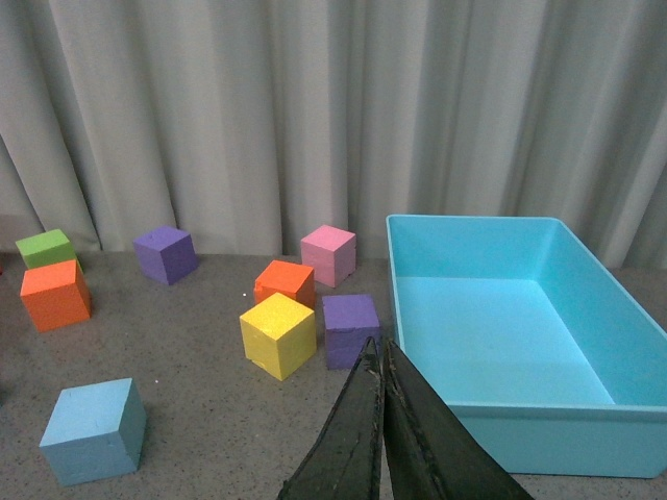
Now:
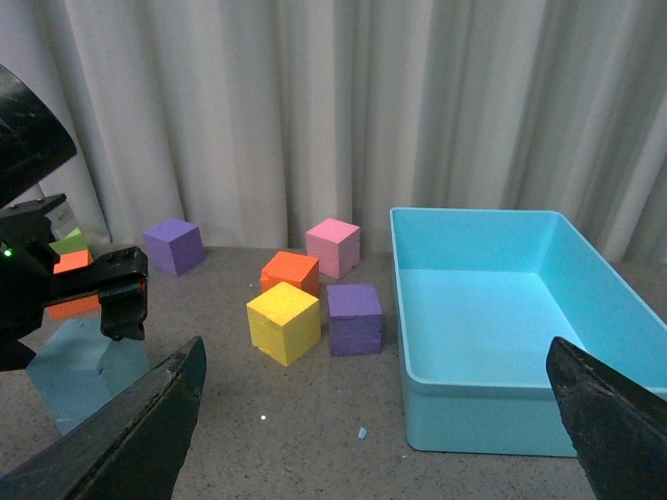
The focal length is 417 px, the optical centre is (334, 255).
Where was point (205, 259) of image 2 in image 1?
[198, 268]
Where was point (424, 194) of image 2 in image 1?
[421, 200]
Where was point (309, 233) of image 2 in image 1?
[303, 241]
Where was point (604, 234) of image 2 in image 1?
[605, 240]
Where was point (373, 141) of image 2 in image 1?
[369, 146]
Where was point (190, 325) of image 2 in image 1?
[181, 337]
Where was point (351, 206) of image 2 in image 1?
[347, 213]
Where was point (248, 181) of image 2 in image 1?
[241, 188]
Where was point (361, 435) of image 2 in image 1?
hidden
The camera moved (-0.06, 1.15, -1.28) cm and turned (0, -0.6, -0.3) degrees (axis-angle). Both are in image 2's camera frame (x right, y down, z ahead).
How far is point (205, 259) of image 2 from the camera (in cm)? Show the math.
Same point in image 1: (198, 268)
Lens distortion: small
Without the rotation = (198, 268) rotated by (0, 0.6, 0.3) degrees = (203, 267)
Shift in y = 267 - 259 = 8 px, too small to triangulate
Estimated depth ≈ 67.3 cm
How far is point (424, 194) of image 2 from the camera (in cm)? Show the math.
Same point in image 1: (421, 200)
Lens distortion: small
Without the rotation = (421, 200) rotated by (0, 0.6, 0.3) degrees = (426, 200)
Shift in y = 200 - 194 = 6 px, too small to triangulate
Estimated depth ≈ 68.0 cm
